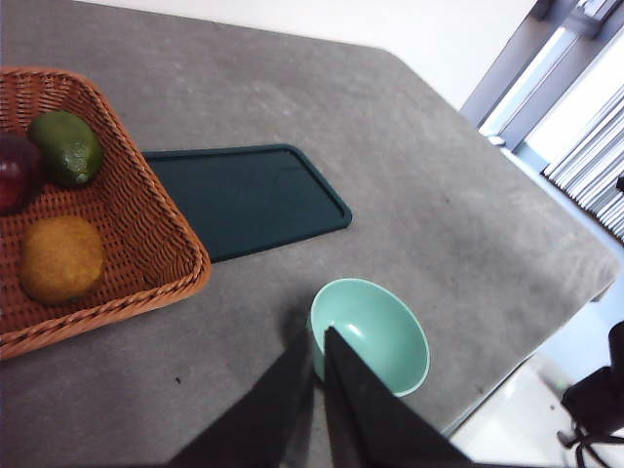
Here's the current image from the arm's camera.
The length of the green fruit at column 68, row 143 is about 7.4 centimetres.
From the mint-green bowl at column 373, row 321 to the green fruit at column 68, row 143 it is 33.0 centimetres.
